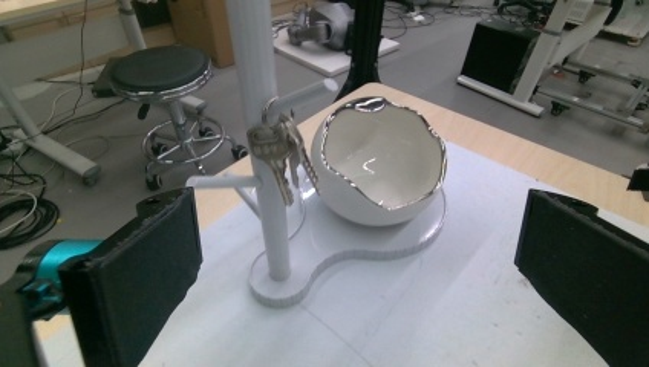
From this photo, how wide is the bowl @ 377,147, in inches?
Around 5.1 inches, I'd say.

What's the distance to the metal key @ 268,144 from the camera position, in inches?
Approximately 7.3 inches.

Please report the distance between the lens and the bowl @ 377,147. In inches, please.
It's 14.6 inches away.

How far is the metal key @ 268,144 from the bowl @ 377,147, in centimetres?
~20.6 centimetres

